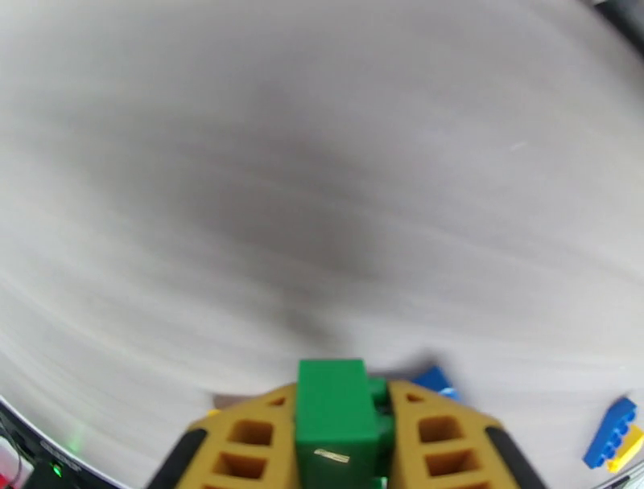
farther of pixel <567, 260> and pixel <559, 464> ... Pixel <559, 464>.
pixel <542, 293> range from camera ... 138 mm.
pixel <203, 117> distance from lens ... 115 mm.
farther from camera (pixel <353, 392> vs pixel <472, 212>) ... Pixel <472, 212>.
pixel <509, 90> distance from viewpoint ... 121 mm.
